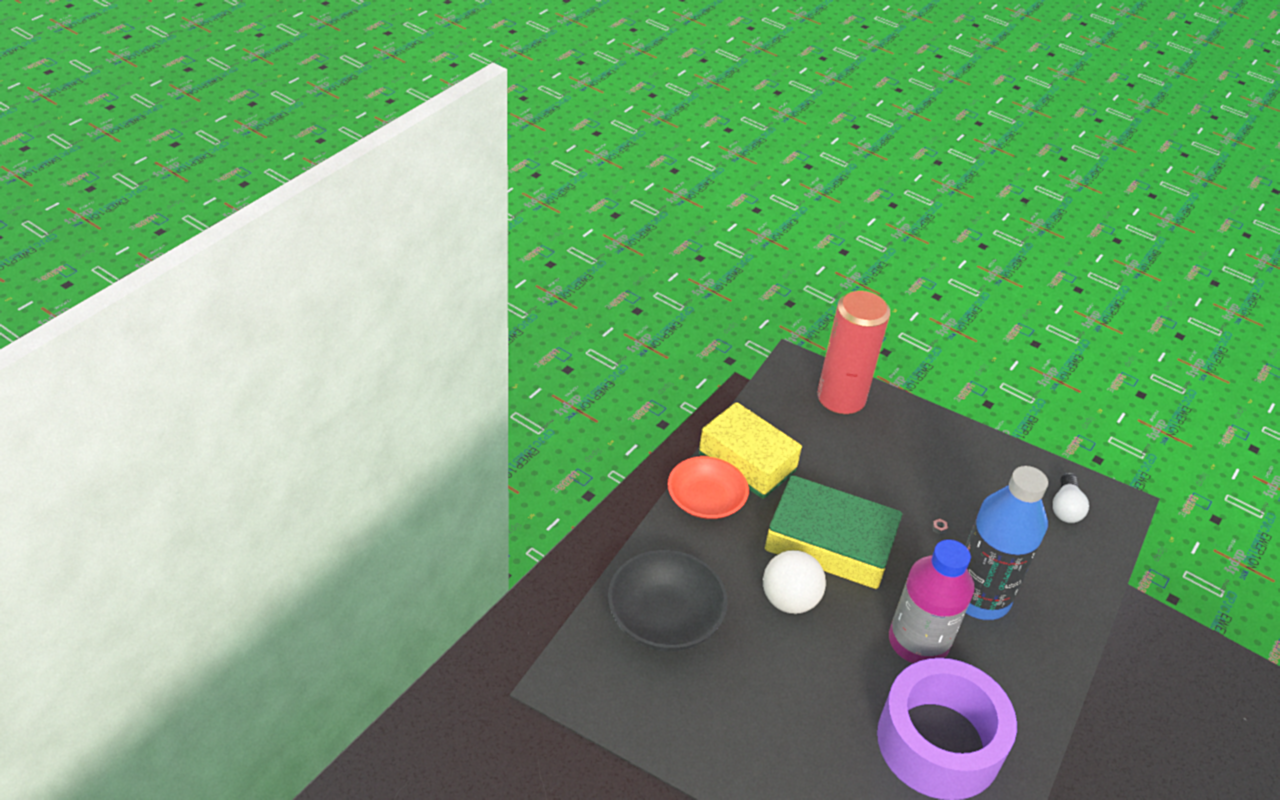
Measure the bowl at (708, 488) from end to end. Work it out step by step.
True size ~ 7.8 cm
Endpoints: (669, 488), (748, 488)
Size in the image = 748 - 669 = 79 px
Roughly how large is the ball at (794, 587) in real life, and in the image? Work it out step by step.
True size ~ 5.4 cm
Endpoints: (794, 551), (794, 612)
Size in the image = 612 - 551 = 61 px
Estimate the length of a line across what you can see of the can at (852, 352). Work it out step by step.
True size ~ 5.1 cm
Endpoints: (828, 346), (877, 358)
Size in the image = sqrt((877 - 828)**2 + (358 - 346)**2) = 50 px
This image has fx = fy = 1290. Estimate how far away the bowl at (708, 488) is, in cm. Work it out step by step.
Depth = focal length * true size / size in the image = 1290 * 7.8 / 79 = 127.4 cm
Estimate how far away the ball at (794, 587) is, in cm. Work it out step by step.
Depth = focal length * true size / size in the image = 1290 * 5.4 / 61 = 114.2 cm
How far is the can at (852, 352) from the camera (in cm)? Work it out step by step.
Depth = focal length * true size / size in the image = 1290 * 5.1 / 50 = 131.6 cm
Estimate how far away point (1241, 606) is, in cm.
220.0
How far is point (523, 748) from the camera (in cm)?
107.5
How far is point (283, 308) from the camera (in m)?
1.269
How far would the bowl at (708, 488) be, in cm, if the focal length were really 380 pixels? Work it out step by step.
Depth = focal length * true size / size in the image = 380 * 7.8 / 79 = 37.5 cm
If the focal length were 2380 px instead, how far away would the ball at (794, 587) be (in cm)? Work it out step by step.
Depth = focal length * true size / size in the image = 2380 * 5.4 / 61 = 210.7 cm
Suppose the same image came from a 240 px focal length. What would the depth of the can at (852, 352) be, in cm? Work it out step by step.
Depth = focal length * true size / size in the image = 240 * 5.1 / 50 = 24.5 cm
